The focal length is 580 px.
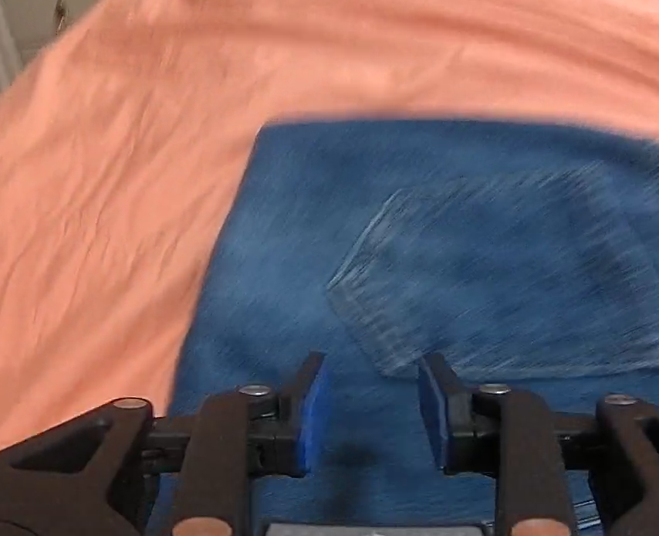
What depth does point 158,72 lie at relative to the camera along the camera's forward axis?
1.443 ft

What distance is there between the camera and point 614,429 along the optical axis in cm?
8.4

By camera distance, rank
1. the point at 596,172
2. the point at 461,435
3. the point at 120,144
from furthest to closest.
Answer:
1. the point at 120,144
2. the point at 596,172
3. the point at 461,435

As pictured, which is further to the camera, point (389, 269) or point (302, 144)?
point (302, 144)

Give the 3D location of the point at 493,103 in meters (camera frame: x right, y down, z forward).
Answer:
(0.119, -0.119, 0.394)

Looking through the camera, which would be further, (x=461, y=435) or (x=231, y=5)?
(x=231, y=5)

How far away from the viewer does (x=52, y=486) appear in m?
0.068

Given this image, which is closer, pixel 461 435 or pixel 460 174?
pixel 461 435

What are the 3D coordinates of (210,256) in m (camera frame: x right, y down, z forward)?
(-0.061, -0.006, 0.291)

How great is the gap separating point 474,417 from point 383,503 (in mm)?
94

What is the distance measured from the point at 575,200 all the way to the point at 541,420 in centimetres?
21.3

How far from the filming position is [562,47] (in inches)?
17.10

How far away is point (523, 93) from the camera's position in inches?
15.83

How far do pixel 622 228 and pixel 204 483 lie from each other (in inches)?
9.78

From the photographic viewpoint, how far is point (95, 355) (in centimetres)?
25.4

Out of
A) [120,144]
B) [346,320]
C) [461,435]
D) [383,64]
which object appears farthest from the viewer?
[383,64]

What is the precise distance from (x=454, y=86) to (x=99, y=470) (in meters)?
0.389

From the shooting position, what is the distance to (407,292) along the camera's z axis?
0.250 m

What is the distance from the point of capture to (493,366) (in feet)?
0.689

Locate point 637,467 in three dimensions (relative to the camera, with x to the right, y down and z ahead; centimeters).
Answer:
(4.4, 3.0, 7.1)

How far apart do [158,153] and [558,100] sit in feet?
0.962

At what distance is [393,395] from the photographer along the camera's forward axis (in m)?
0.212
